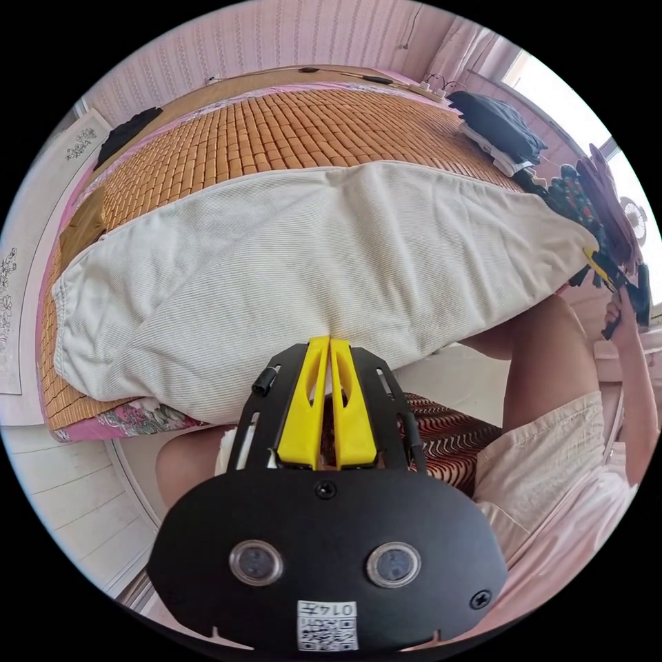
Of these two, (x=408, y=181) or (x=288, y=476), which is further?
(x=408, y=181)

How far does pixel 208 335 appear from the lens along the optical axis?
0.172m

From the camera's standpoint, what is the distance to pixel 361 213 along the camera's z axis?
0.710 ft

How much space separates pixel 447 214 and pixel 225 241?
33.2 centimetres

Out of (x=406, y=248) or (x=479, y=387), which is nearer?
(x=406, y=248)

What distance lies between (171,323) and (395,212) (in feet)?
1.012

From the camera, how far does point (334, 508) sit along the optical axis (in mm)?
41

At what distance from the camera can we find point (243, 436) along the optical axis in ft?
0.209

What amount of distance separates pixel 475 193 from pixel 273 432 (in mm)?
545

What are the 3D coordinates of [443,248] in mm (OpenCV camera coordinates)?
(157, -128, 236)

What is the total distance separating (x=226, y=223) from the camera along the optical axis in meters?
0.188

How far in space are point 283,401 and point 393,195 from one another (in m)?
0.296

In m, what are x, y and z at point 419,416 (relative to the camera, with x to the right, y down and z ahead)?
(0.226, 0.207, 0.457)

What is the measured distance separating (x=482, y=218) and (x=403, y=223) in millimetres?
230

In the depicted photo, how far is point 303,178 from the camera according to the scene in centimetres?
20.5

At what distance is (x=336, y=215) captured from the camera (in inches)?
8.51

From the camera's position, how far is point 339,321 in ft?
0.636

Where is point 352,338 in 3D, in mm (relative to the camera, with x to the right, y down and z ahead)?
(18, 1, 191)

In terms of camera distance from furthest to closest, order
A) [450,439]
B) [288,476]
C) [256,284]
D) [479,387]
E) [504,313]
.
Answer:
1. [479,387]
2. [450,439]
3. [504,313]
4. [256,284]
5. [288,476]

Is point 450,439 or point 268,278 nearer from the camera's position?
point 268,278

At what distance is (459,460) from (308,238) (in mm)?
411

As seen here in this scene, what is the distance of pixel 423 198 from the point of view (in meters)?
0.242

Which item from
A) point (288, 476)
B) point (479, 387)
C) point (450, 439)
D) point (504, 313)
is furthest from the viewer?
point (479, 387)
